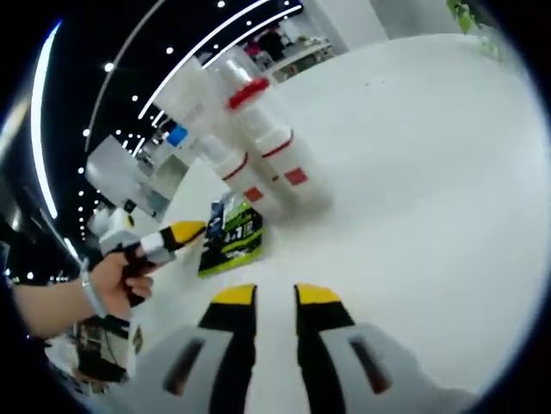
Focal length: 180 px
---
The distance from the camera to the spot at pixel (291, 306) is 5.2 inches.
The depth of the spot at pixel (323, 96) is 13.6 inches.
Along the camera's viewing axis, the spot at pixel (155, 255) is 7.7 inches out.
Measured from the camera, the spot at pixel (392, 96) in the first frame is 8.2 inches away.
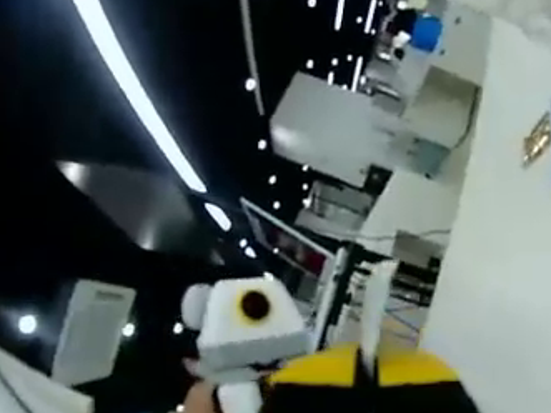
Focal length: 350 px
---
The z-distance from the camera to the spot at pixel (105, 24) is 65.8 inches.
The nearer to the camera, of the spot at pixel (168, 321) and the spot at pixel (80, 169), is the spot at pixel (80, 169).
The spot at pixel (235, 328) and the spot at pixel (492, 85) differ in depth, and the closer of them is the spot at pixel (235, 328).
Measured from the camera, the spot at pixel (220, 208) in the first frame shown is 11.5 inches away.
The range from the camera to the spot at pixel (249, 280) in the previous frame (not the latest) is 6.8 inches.
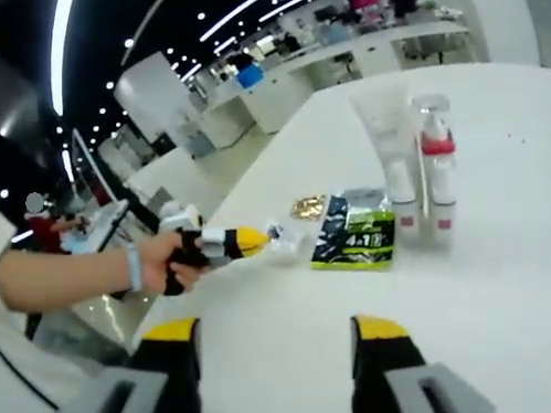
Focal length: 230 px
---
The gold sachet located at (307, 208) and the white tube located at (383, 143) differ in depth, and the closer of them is the white tube.
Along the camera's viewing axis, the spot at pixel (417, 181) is 7.9 inches out.
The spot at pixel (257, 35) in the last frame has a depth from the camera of 170.5 inches.
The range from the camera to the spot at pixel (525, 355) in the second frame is 9.1 inches.
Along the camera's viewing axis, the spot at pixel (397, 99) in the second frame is 146.1 inches out.
